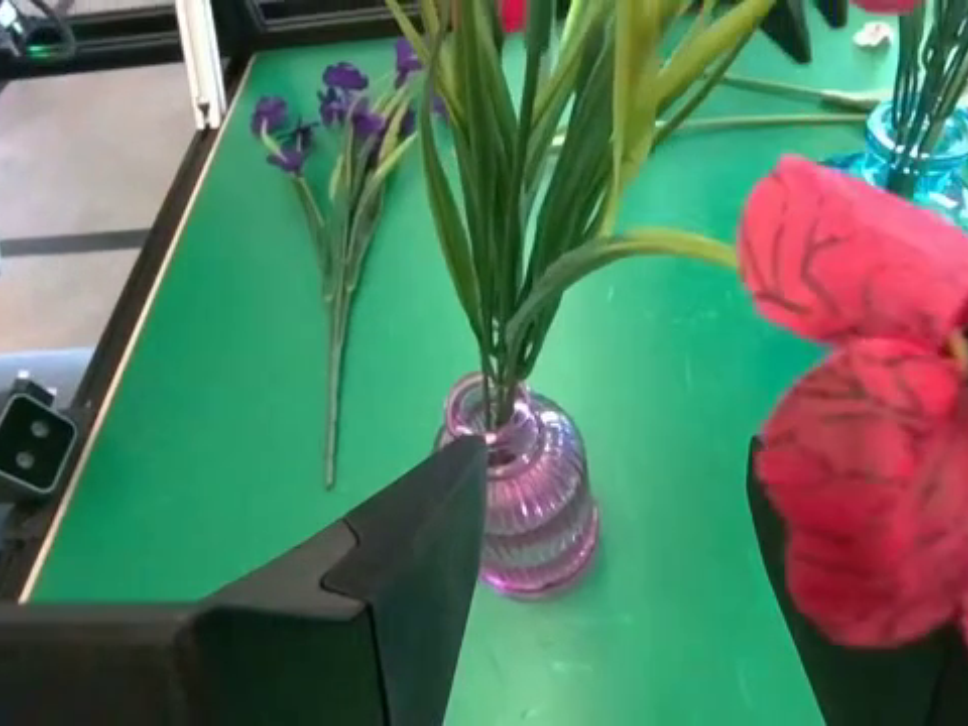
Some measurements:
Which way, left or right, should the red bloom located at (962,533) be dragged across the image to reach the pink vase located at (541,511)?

Left

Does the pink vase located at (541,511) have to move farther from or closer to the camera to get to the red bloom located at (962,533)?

Closer

